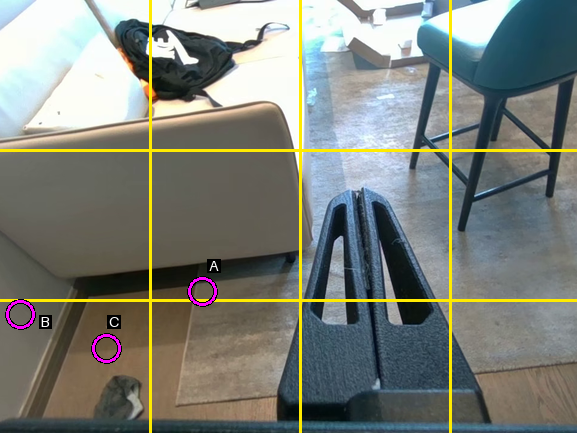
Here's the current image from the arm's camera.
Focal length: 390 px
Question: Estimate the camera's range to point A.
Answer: 1.37 m.

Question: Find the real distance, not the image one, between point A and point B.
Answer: 0.51 m.

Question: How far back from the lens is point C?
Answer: 1.31 m.

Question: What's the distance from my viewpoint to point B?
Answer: 1.20 m.

